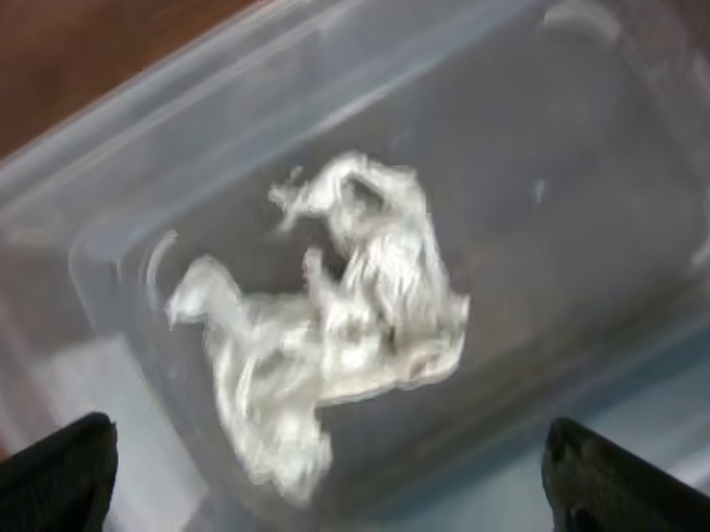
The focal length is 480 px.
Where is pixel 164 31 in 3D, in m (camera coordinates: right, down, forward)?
(-0.101, -0.124, 0.247)

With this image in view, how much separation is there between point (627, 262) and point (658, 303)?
0.085 feet

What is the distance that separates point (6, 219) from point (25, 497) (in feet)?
0.681

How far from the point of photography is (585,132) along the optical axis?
0.249 m

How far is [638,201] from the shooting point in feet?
0.818

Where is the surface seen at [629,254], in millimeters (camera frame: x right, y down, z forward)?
(138, -6, 248)

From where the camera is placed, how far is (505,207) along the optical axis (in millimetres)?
246

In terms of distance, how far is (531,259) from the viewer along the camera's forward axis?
246 millimetres

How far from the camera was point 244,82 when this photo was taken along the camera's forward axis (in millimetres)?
218

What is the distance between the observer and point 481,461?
9.52 inches

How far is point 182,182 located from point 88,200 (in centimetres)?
5.0

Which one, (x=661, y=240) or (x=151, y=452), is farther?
(x=661, y=240)

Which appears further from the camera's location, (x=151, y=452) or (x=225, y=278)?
(x=225, y=278)

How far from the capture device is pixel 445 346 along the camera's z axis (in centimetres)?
22.9

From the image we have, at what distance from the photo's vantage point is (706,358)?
0.813ft

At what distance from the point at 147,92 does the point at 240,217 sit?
72 mm

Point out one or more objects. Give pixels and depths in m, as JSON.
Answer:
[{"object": "tub", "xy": [22, 251], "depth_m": 0.223}, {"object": "tissue", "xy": [337, 324], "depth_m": 0.215}]

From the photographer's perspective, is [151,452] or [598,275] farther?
[598,275]
